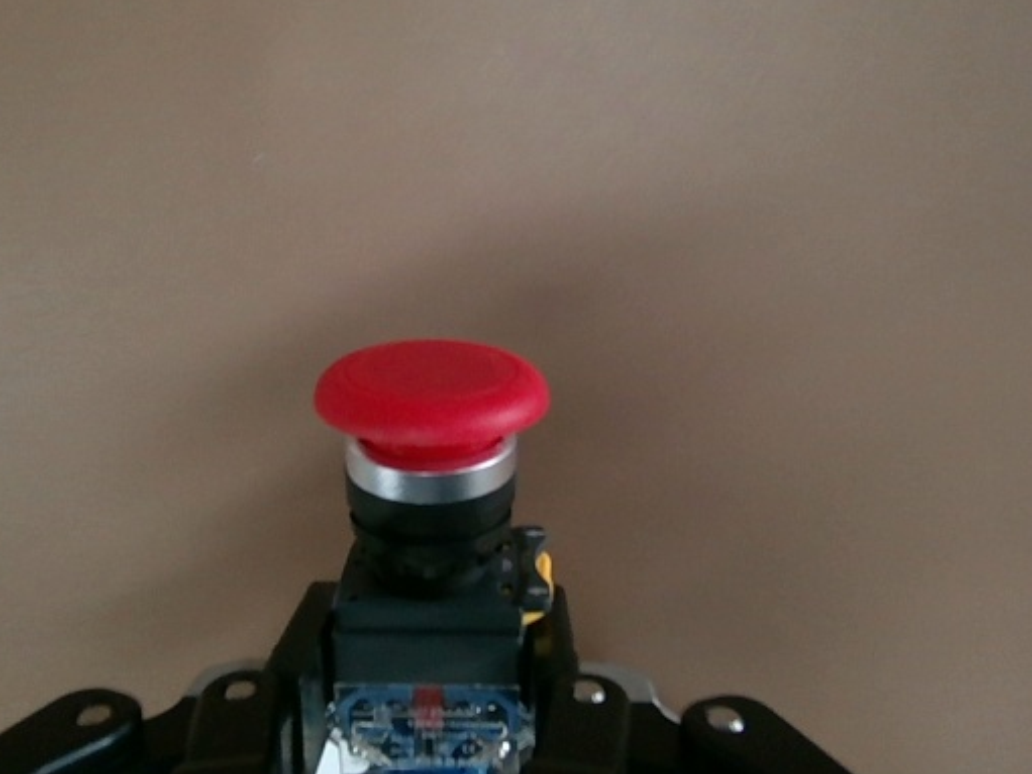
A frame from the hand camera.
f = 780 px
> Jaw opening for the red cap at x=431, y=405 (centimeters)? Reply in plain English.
The span of the red cap at x=431, y=405 from edge to edge is 3.7 cm.
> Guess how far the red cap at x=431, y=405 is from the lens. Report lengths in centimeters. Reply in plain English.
The red cap at x=431, y=405 appears at a camera distance of 12.1 cm.
